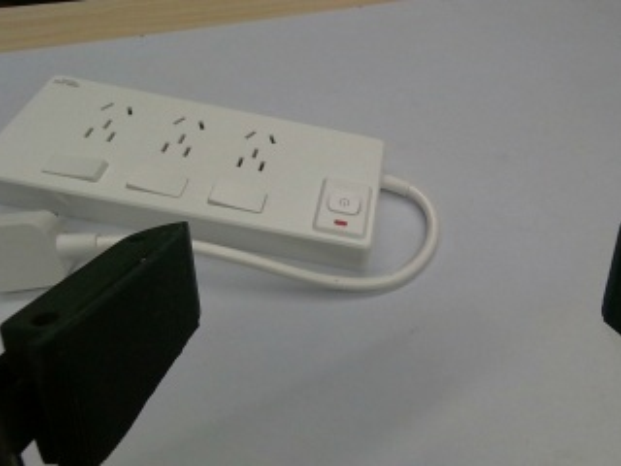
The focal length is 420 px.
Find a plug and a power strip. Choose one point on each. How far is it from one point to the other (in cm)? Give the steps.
Plug: pixel (20, 255), depth ≈ 19.3 cm
Power strip: pixel (111, 154), depth ≈ 23.2 cm
Difference across the image ≈ 5.7 cm
Depth difference = 23.2 - 19.3 = 3.9 cm
Total distance = √(difference across the image² + depth difference²) = √(5.7² + 3.9²) = 6.9 cm
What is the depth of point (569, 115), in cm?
36.1
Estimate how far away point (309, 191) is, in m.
0.24
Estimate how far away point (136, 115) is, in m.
0.25
